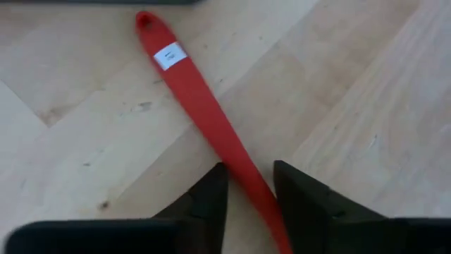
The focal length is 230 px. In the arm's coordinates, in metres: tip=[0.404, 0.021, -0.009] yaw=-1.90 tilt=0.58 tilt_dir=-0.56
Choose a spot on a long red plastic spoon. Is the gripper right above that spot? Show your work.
Long red plastic spoon: pixel (204, 112)
Going straight down, the gripper lands at: (248, 169)
Error right in the picture ≈ -0.021 m
Error up in the picture ≈ 0.025 m
Picture right, in the arm's axes = (cos(yaw), sin(yaw)) = (cos(-1.90), sin(-1.90)) = (-0.323, -0.946)
Picture up, in the arm's axes = (-sin(yaw), cos(yaw)) = (0.946, -0.323)
Move = error right × picture right + error up × picture up = -0.021 × (-0.323, -0.946) + 0.025 × (0.946, -0.323) = (0.030, 0.012) m
Target = tip + move = (0.404, 0.021) + (0.030, 0.012) = (0.434, 0.033) m
Length of the move = √(0.030² + 0.012²) = 0.032 m
Lined up (within 0.02 m)? 0.032 ≥ 0.02, so no
